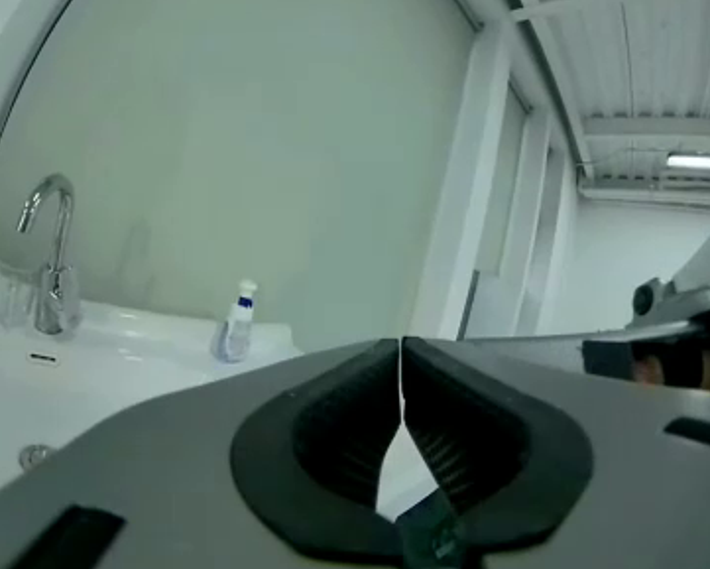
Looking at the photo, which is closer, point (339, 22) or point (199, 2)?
point (199, 2)

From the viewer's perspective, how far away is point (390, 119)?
3.287ft

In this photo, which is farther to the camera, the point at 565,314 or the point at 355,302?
the point at 565,314

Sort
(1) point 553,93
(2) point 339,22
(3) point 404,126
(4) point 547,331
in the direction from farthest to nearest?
(4) point 547,331, (1) point 553,93, (3) point 404,126, (2) point 339,22

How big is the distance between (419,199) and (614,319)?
3.477 meters

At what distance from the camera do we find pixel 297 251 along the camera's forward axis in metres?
0.917

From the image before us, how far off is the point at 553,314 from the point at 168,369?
11.513 ft

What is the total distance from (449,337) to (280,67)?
4.232 ft

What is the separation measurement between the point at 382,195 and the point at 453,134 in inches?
23.52

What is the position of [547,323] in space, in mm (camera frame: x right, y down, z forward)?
(1998, 512, 2816)

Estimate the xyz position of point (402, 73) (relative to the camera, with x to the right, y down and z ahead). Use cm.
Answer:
(17.2, -82.9, 96.7)

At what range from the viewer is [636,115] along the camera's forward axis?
1735mm

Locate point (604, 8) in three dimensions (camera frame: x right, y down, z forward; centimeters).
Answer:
(154.4, -161.6, 90.5)

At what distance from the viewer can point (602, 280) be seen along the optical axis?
9.998 feet

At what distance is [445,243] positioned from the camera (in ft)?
4.306

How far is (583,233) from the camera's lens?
10.504 ft

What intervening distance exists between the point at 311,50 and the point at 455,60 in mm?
898

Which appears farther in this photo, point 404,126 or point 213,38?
point 404,126

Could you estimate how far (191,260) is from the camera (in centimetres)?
71.8

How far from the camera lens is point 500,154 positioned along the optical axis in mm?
1735

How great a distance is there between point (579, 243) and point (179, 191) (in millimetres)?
4240

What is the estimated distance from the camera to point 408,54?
0.954 metres

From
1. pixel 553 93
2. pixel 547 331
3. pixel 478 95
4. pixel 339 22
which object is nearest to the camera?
pixel 339 22
